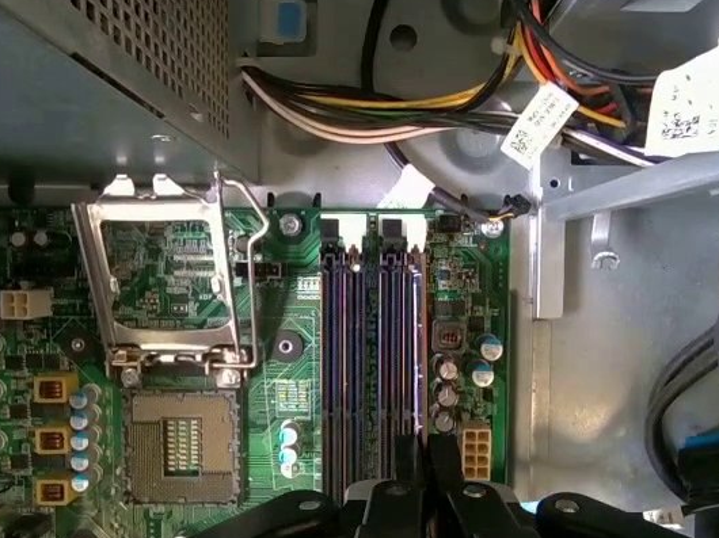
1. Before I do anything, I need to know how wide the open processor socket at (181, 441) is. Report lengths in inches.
1.6in wide.
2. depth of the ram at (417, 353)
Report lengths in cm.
Around 18.4cm.
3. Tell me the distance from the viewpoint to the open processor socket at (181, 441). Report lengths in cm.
The camera is 19.3cm from the open processor socket at (181, 441).
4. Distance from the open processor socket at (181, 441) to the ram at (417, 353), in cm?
My estimate is 9.1cm.
